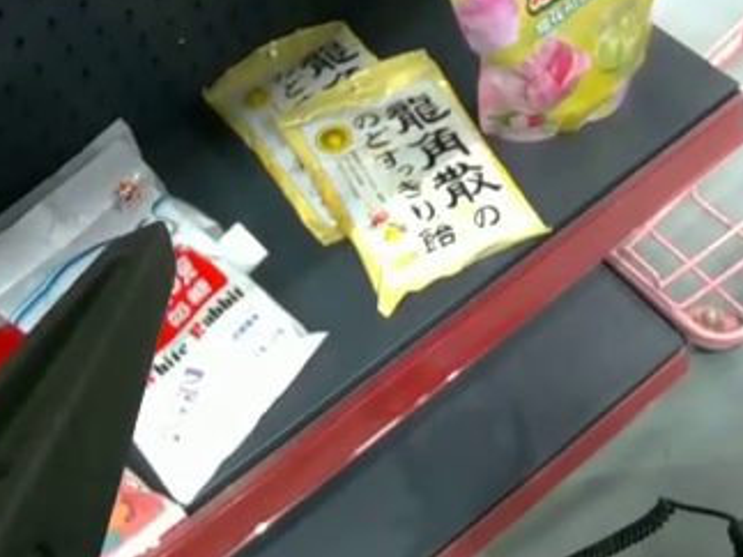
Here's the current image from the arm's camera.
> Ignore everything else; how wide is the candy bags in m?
0.124
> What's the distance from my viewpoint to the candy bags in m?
0.537
